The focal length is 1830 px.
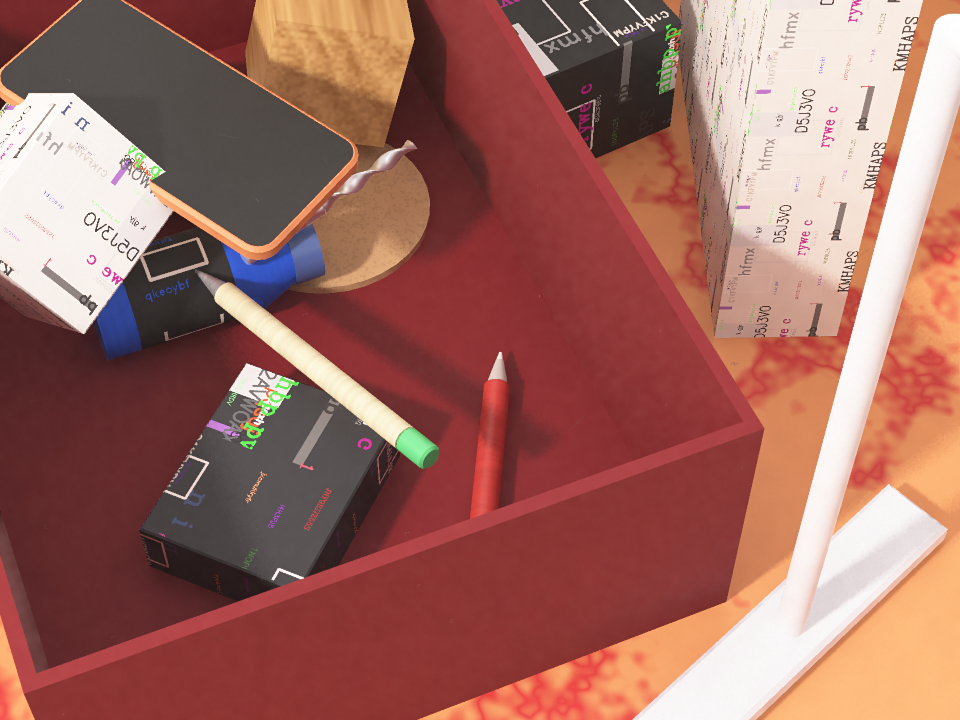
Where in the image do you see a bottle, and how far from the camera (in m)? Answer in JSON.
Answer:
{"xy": [183, 298], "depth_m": 0.772}

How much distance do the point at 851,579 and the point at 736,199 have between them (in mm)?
157

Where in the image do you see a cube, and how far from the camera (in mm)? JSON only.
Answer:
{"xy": [334, 60], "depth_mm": 810}

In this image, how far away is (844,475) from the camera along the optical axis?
24.19 inches

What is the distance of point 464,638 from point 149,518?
13.9cm

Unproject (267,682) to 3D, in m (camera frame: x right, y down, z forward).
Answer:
(-0.073, 0.110, 0.627)

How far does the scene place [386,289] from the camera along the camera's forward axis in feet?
2.686

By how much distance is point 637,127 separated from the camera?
87.0 cm

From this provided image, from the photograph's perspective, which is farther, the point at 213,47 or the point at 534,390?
the point at 213,47

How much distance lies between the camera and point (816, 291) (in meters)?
0.781

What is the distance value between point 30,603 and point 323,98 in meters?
0.259

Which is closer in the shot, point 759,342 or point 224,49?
point 759,342

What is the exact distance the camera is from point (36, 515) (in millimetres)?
747

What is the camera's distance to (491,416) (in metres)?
0.763

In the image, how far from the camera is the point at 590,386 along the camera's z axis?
0.787 metres

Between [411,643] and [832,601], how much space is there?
17.4cm

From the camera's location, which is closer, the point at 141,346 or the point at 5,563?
the point at 5,563

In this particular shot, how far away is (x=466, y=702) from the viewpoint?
0.700 meters

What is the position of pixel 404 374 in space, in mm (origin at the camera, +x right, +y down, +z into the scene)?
(-33, 6, 790)
